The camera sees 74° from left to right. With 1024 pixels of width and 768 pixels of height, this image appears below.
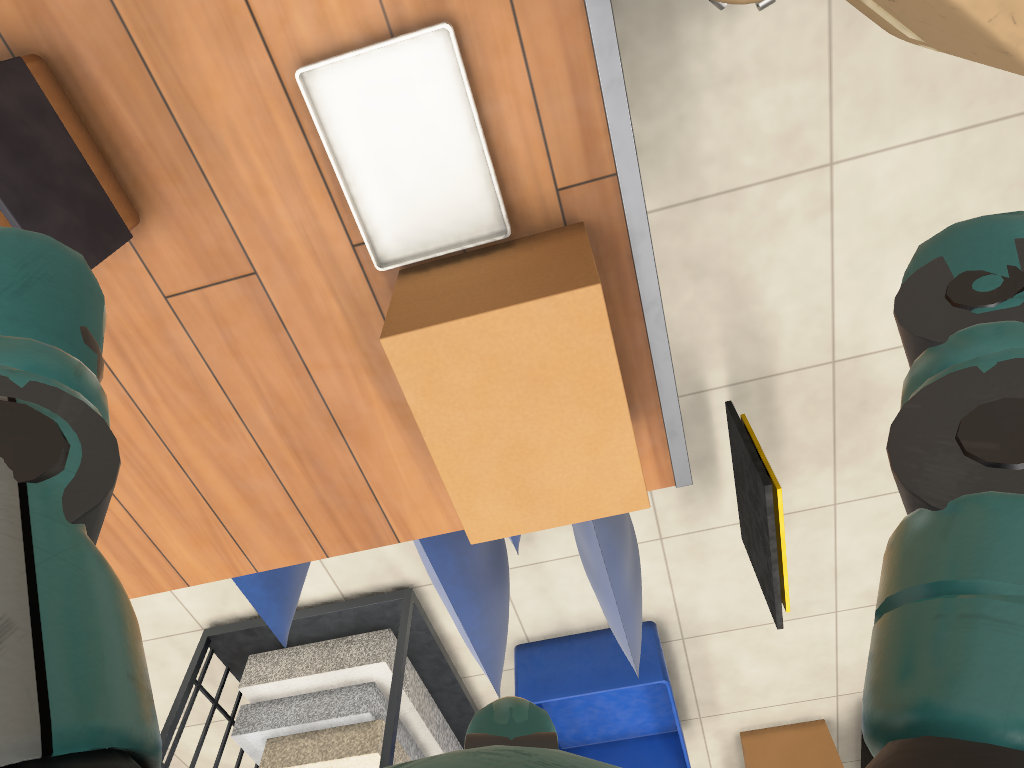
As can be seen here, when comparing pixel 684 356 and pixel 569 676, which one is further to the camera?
pixel 569 676

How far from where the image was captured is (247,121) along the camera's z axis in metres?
0.699

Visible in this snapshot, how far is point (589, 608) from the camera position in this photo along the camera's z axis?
2.625 m

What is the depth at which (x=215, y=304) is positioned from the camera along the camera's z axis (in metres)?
0.815

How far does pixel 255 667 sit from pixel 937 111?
9.134 feet

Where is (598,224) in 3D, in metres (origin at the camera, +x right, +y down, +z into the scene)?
(0.097, -0.179, 0.766)

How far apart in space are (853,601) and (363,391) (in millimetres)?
2444

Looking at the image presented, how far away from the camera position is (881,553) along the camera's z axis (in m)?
2.474

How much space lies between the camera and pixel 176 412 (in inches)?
35.58

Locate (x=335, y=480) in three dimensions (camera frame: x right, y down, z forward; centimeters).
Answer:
(-25.3, 13.8, 97.5)

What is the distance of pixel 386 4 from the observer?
64.2 cm

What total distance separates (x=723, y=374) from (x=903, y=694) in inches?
80.96

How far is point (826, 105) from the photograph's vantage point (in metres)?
1.603

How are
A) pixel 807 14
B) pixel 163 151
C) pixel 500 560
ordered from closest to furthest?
pixel 163 151
pixel 807 14
pixel 500 560

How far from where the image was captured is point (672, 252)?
1805mm

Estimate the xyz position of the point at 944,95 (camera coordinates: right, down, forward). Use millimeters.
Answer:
(1012, -675, 1594)

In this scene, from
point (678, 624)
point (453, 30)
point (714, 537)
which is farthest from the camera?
point (678, 624)

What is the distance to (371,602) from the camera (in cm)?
250.6

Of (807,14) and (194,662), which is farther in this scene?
(194,662)

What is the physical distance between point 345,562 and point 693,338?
1454 millimetres

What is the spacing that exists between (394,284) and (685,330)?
130.0cm

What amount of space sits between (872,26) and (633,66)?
52.9 centimetres

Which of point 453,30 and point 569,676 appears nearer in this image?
point 453,30
